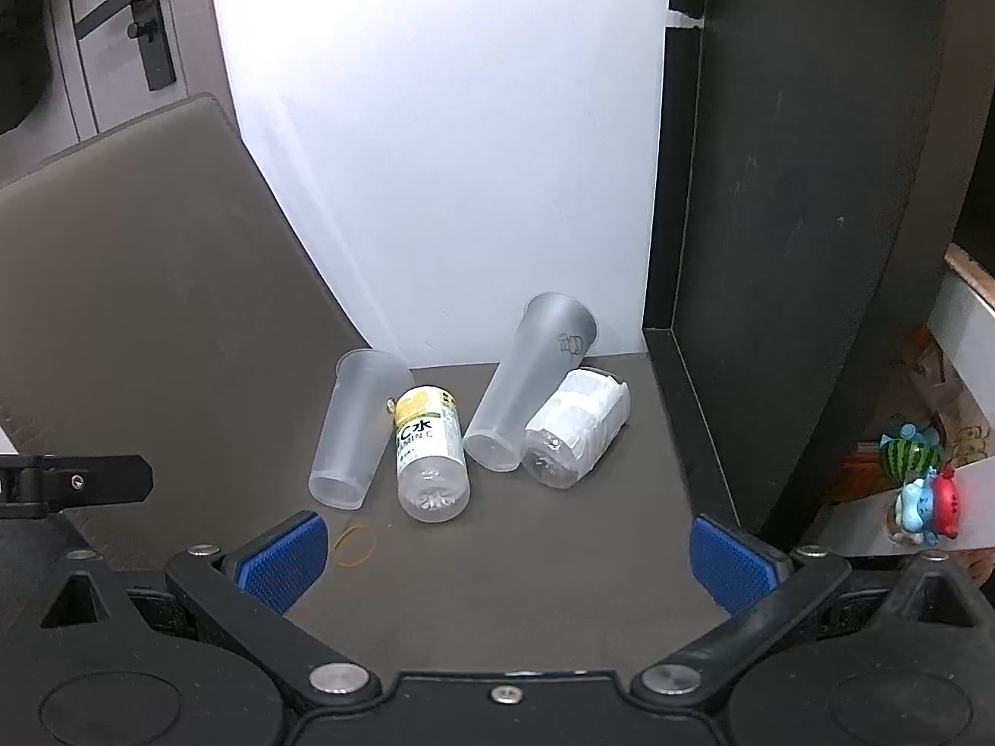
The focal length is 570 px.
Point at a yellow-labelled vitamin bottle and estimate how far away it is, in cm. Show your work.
Pixel: (428, 452)
Edges: (395, 459), (463, 450)
Span in the image = √((463 - 395)² + (459 - 450)²) = 69 px
Real span ≈ 5.7 cm
Distance from the camera = focal length × real span / span in the image = 570 × 5.7 / 69 = 47.1 cm
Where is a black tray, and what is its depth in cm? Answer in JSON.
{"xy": [811, 198], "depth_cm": 26.4}
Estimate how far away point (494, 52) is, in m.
0.453
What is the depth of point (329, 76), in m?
0.486
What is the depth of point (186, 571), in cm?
7.8
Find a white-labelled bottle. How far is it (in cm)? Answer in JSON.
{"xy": [577, 430], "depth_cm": 45.3}
